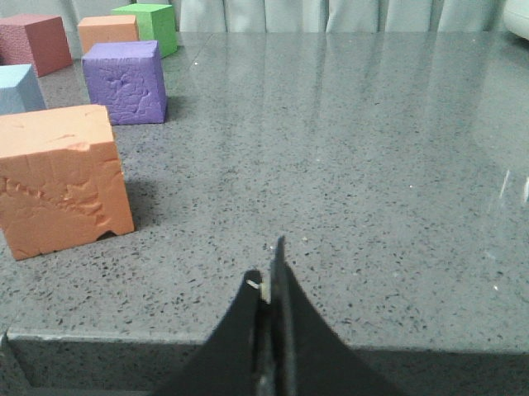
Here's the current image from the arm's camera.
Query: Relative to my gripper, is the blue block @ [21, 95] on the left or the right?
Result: Left.
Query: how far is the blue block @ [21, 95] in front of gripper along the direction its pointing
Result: ~7.8 in.
